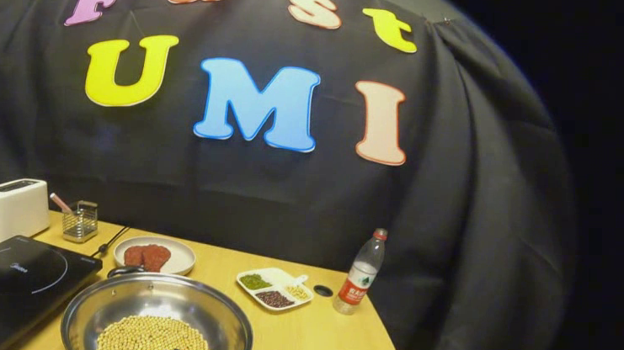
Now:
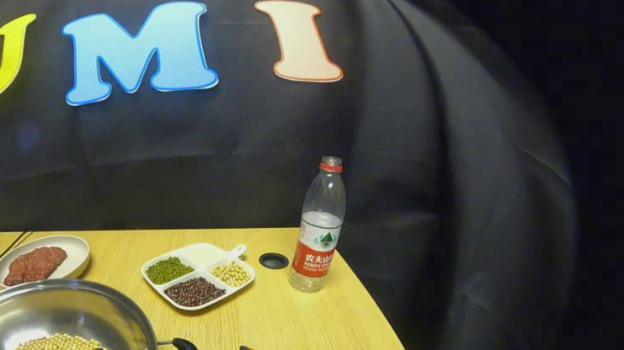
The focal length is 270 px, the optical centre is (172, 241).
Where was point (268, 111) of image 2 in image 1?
[343, 179]
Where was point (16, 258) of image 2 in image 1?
[129, 248]
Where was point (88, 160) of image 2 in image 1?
[198, 183]
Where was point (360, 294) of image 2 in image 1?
[375, 322]
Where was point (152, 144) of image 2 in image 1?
[254, 184]
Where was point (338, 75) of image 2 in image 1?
[401, 160]
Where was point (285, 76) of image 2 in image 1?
[363, 154]
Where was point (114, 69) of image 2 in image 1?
[238, 116]
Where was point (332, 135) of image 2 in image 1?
[383, 207]
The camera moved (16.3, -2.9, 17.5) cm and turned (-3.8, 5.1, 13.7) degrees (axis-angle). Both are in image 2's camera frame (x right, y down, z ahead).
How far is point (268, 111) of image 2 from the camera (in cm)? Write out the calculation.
In image 1: (343, 179)
Lens distortion: too large to triangulate
Depth by eye ≈ 51.5 cm
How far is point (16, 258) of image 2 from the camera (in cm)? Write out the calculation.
In image 1: (129, 248)
Lens distortion: too large to triangulate
Depth by eye ≈ 52.7 cm
